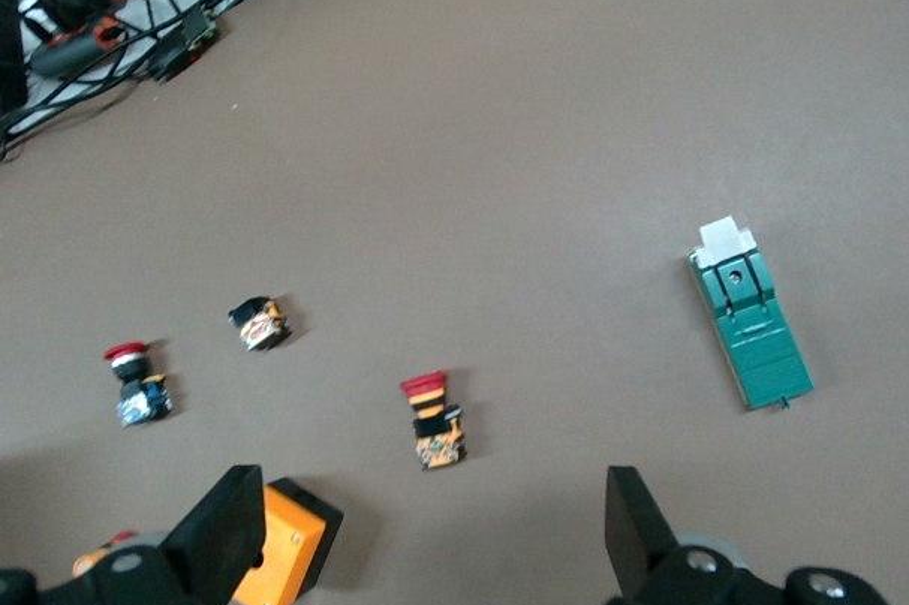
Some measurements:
gripper line to the load switch at (x=751, y=315), vertical (wrist cam) (cm): up: 2.2
gripper line to the orange box at (x=283, y=545), vertical (wrist cam) (cm): down: 16.9
the orange box at (x=283, y=545) lateral position vs fingertips (cm): left: 14.9
